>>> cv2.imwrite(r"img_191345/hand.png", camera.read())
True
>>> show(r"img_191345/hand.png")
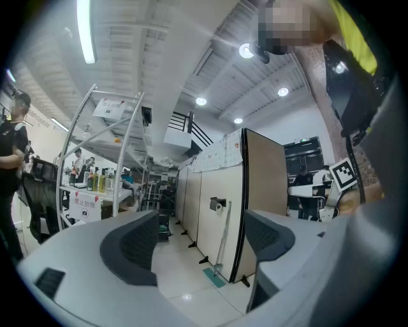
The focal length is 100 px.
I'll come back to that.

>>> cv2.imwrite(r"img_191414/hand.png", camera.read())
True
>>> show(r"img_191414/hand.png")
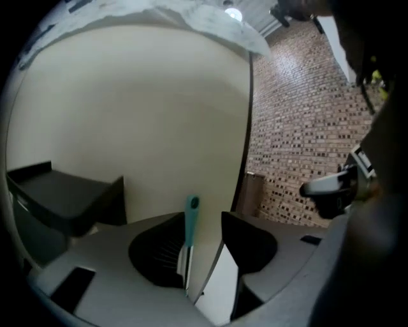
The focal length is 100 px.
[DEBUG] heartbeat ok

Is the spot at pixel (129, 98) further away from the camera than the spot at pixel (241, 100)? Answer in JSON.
{"answer": false}

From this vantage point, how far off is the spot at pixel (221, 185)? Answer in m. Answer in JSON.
{"answer_m": 0.2}

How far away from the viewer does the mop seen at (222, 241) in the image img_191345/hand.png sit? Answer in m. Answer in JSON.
{"answer_m": 0.9}

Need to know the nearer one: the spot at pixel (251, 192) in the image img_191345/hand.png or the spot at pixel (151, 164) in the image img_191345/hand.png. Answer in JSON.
{"answer": "spot at pixel (251, 192) in the image img_191345/hand.png"}

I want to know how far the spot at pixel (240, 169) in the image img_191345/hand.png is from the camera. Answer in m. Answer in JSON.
{"answer_m": 0.9}

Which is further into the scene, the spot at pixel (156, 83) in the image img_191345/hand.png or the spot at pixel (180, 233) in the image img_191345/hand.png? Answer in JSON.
{"answer": "spot at pixel (180, 233) in the image img_191345/hand.png"}

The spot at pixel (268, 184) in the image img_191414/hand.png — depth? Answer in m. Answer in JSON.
{"answer_m": 1.5}

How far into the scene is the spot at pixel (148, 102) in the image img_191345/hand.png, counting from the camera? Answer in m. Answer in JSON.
{"answer_m": 1.7}

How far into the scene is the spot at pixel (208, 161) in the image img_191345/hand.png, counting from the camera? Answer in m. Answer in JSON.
{"answer_m": 1.5}

